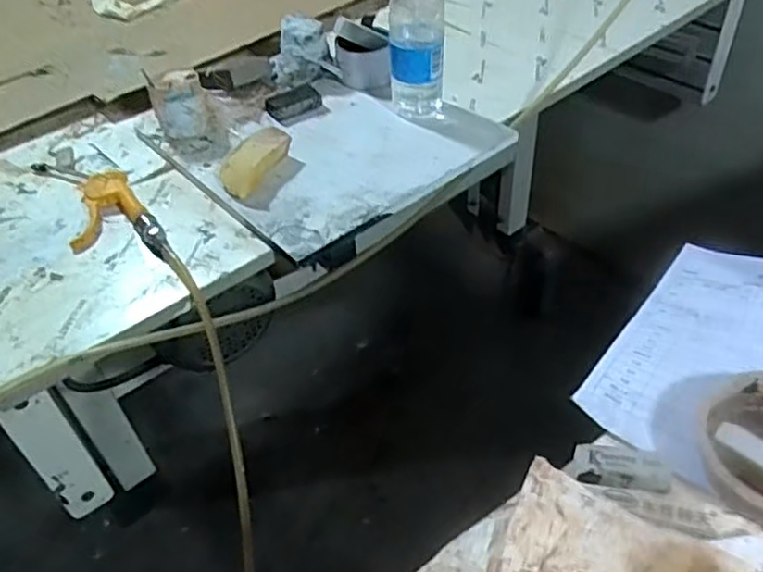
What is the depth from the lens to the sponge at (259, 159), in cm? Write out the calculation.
Opposite edges: (281, 129), (225, 191)
Physical size parallel to the image plane ≈ 9.8 cm
Size in pixels = √((281 - 225)² + (191 - 129)²) = 84 px
Focal length ≈ 680 px
Distance = focal length × physical size / size in pixels = 680 × 9.8 / 84 = 79.3 cm
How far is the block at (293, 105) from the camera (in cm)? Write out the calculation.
Opposite edges: (267, 113), (319, 93)
Physical size parallel to the image plane ≈ 7.4 cm
Size in pixels = √((319 - 267)² + (113 - 93)²) = 56 px
Distance = focal length × physical size / size in pixels = 680 × 7.4 / 56 = 89.9 cm
